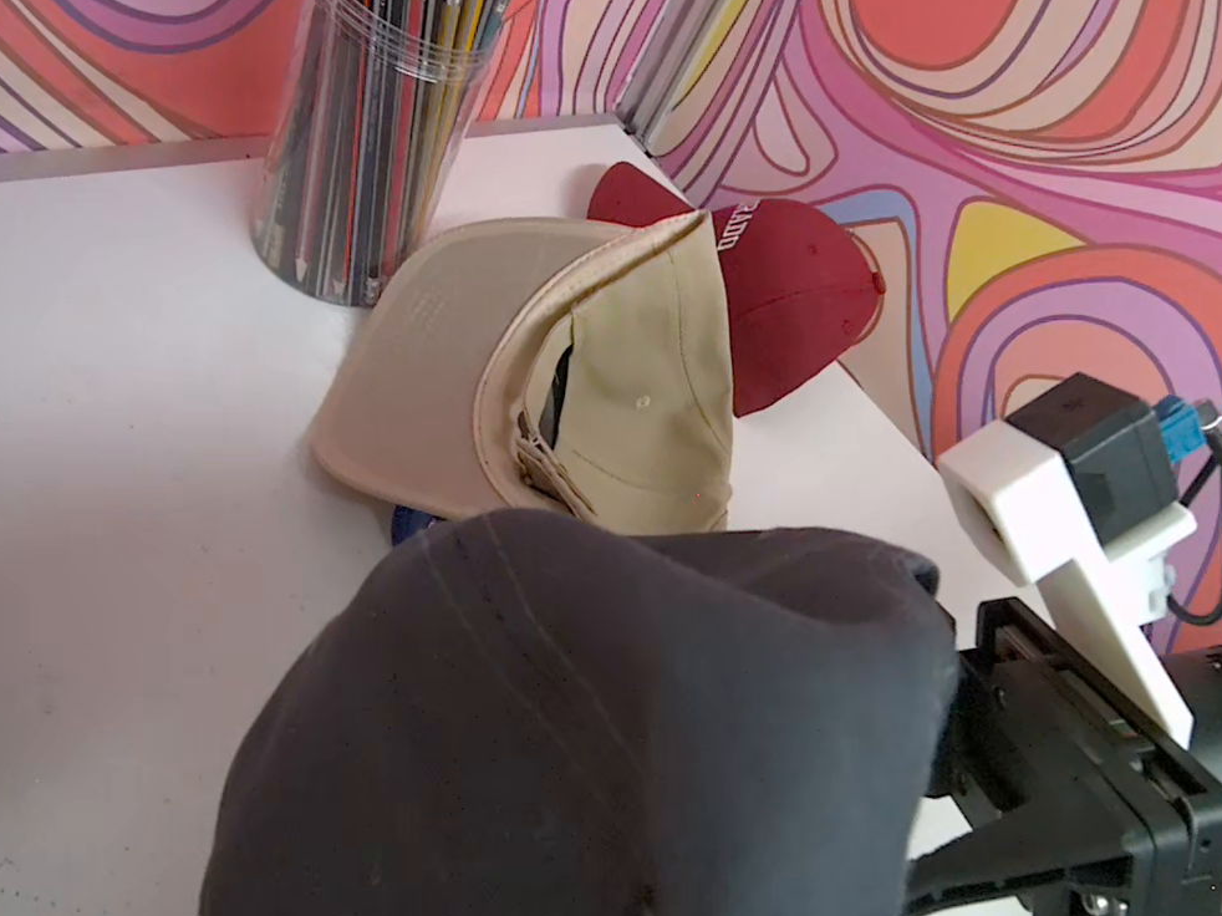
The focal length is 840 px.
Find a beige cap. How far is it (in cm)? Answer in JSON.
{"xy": [432, 425], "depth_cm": 39.6}
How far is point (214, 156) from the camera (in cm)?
48.9
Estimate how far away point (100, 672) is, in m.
0.30
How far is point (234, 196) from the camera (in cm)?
46.6
